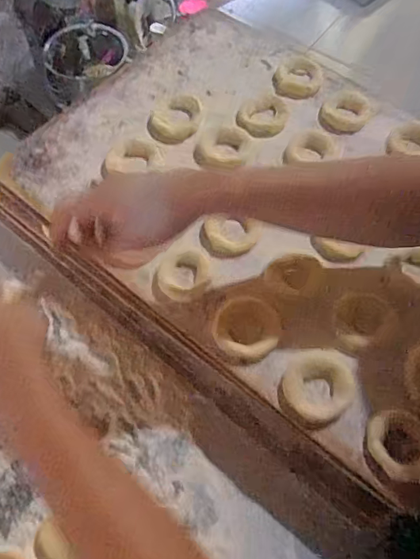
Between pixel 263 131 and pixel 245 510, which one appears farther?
pixel 263 131

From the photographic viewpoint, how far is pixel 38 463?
0.341 metres

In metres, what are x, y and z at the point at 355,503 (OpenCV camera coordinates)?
(0.147, 0.227, 0.463)

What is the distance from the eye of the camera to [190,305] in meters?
0.483

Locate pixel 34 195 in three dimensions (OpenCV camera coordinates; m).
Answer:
(-0.215, -0.102, 0.556)

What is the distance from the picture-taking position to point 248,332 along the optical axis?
0.464 m

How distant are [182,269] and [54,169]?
0.213m

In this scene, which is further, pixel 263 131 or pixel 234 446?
pixel 263 131

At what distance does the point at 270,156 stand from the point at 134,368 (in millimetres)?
310

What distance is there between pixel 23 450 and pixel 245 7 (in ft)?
8.984

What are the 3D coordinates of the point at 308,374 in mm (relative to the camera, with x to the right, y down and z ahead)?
(97, 94, 451)

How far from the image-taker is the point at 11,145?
1850 millimetres

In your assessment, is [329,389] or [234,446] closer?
[329,389]

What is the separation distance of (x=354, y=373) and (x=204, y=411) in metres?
0.170

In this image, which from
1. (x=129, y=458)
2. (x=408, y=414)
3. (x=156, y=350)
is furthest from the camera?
(x=156, y=350)

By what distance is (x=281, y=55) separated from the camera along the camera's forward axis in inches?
25.93

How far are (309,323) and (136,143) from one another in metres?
0.313

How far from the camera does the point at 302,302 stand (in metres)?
0.476

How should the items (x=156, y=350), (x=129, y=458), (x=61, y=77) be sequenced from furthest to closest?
1. (x=61, y=77)
2. (x=156, y=350)
3. (x=129, y=458)

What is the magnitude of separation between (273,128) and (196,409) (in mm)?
364

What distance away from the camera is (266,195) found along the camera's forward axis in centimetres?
40.3

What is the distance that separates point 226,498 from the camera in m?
0.478

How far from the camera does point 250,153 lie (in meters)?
0.575
